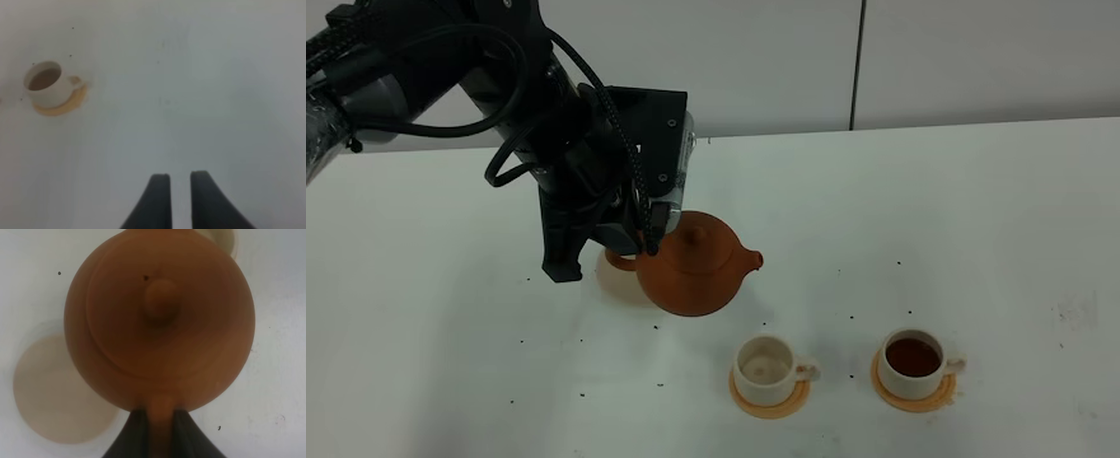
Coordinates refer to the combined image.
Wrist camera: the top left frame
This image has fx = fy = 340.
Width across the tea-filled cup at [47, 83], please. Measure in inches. 2.6 in
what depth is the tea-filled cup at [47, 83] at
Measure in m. 0.471 m
